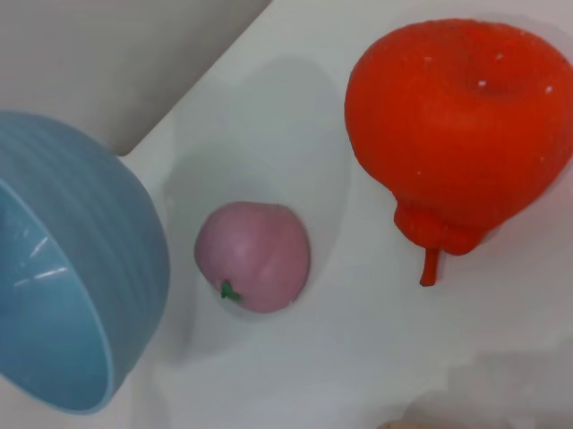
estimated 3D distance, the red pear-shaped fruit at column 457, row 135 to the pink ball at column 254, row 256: 13.2 centimeters.
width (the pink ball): 6.3 centimeters.
